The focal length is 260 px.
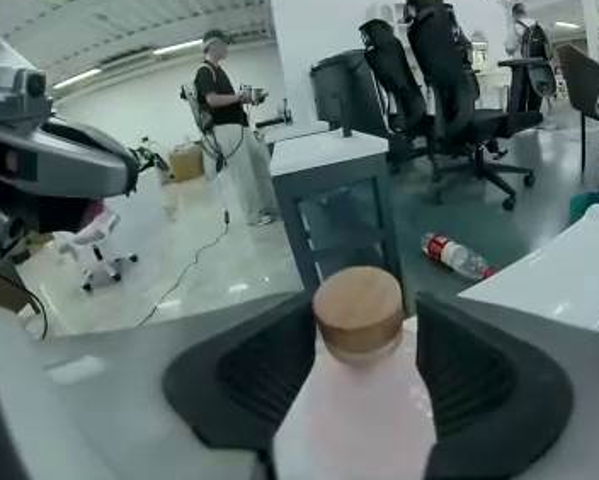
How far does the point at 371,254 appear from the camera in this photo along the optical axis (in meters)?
1.246

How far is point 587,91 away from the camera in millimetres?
599

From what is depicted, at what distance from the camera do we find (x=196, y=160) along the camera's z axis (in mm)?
5121

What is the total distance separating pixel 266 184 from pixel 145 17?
346.6cm

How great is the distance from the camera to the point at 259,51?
434.4 cm

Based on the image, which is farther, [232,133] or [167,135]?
[167,135]

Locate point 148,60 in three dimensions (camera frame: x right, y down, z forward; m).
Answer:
(-3.195, -3.218, 4.104)

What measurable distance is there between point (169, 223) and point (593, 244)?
340.5 centimetres

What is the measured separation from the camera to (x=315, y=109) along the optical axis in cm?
235.6

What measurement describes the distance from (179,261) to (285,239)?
2.942 feet

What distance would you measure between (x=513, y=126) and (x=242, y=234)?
6.998ft

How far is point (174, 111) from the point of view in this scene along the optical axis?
4941mm

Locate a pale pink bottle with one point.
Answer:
(346, 429)

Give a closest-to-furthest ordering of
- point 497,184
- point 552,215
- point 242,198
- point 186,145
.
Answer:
point 552,215 < point 497,184 < point 242,198 < point 186,145

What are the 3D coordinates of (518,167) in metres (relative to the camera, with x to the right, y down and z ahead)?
(1.212, -0.341, 1.060)

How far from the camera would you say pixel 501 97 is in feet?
9.343

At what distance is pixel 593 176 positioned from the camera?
88.0 centimetres

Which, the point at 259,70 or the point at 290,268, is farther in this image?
the point at 259,70
